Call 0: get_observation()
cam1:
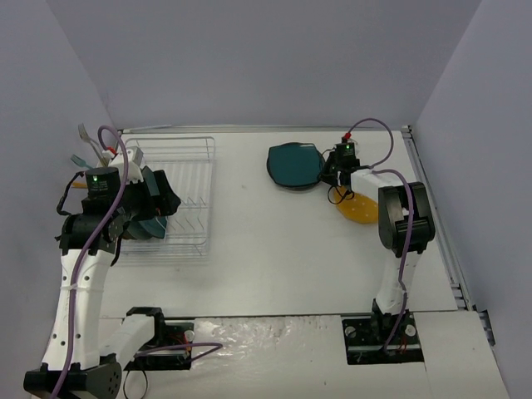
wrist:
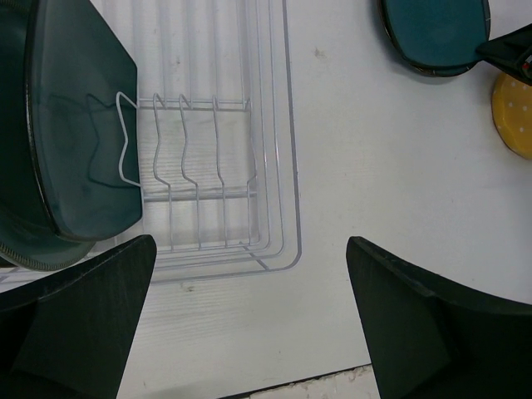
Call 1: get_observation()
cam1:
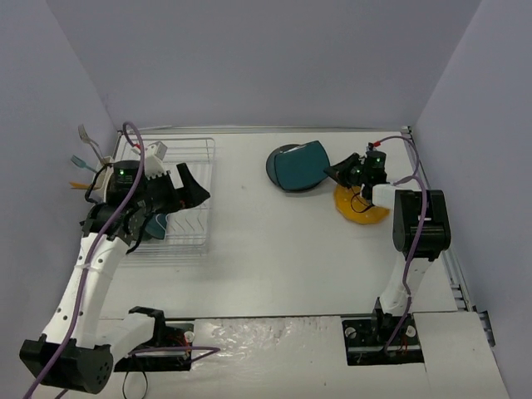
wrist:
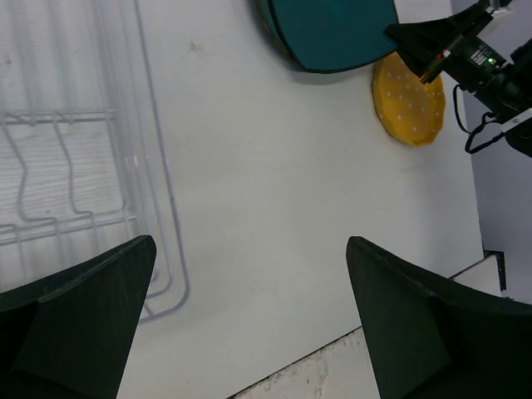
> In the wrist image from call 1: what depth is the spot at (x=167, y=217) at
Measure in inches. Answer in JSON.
{"value_in": 14.7}
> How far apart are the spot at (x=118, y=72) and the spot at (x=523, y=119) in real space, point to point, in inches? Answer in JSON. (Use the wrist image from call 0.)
{"value_in": 24.3}
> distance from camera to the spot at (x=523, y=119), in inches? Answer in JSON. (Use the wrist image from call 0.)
{"value_in": 21.1}
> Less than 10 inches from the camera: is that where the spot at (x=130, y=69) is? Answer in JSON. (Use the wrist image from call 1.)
{"value": false}
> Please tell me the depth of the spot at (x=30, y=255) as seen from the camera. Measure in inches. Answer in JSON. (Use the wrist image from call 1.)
{"value_in": 12.0}
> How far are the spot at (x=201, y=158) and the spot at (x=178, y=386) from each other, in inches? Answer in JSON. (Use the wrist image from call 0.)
{"value_in": 10.7}
